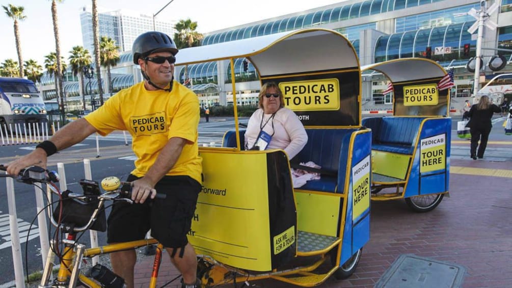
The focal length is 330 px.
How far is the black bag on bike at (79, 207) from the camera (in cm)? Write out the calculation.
Opposite edges: (52, 214), (105, 214)
Real span ≈ 29.0 cm
Span in pixels = 105 - 52 = 53 px
Distance = focal length · real span / span in pixels = 330 · 29.0 / 53 = 180.6 cm
